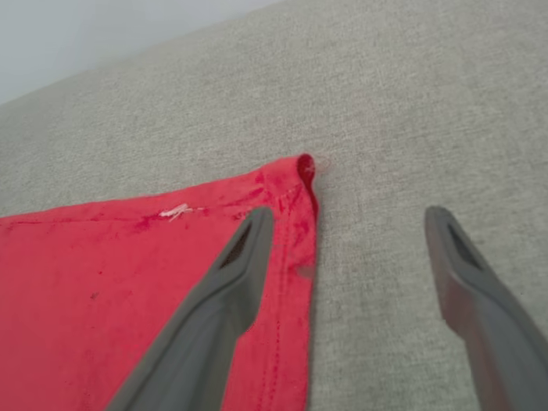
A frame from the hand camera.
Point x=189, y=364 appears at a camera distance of 6.8 cm.
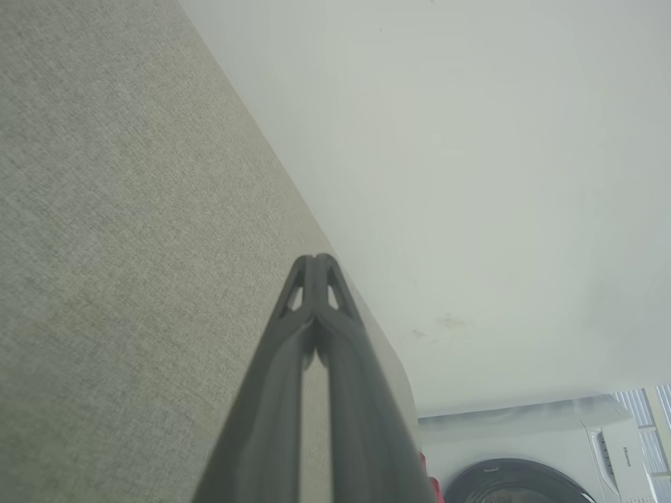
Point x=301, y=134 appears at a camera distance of 61.6 cm.
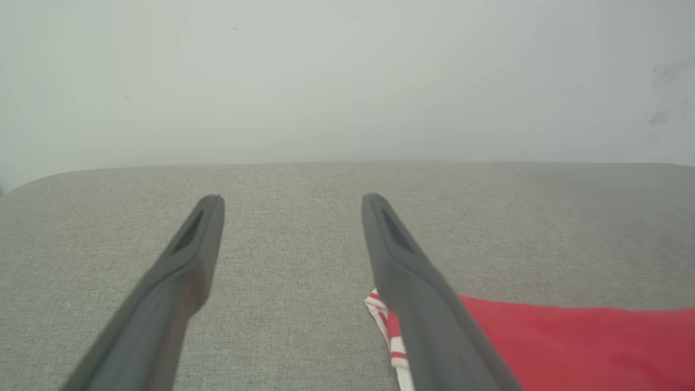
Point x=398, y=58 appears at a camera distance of 63.1 cm.
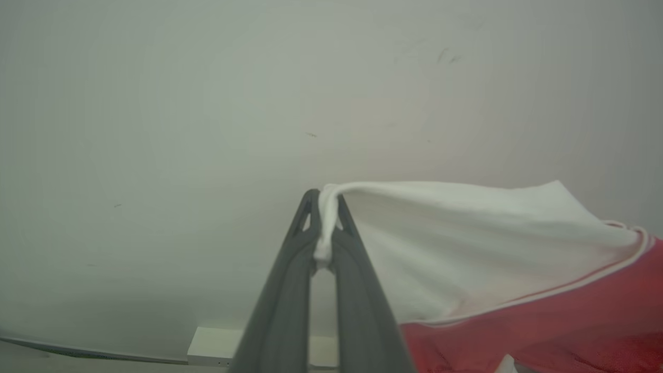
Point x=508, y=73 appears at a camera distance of 23.2 cm.
